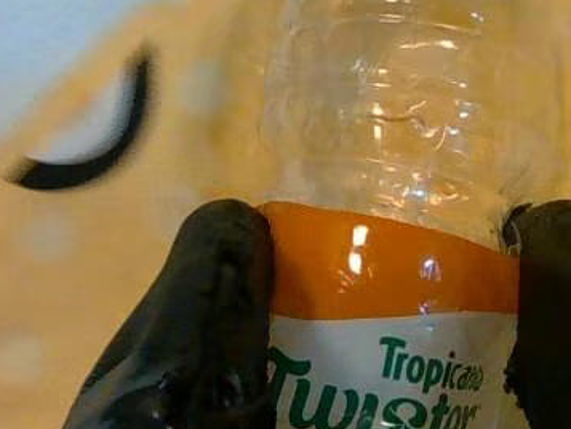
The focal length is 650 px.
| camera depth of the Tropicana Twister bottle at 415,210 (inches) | 3.6 |
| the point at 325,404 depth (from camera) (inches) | 3.5 |
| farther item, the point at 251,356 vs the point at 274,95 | point at 274,95 |
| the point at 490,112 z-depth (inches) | 3.9 |
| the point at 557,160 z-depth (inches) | 4.3 |
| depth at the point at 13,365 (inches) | 5.2 |
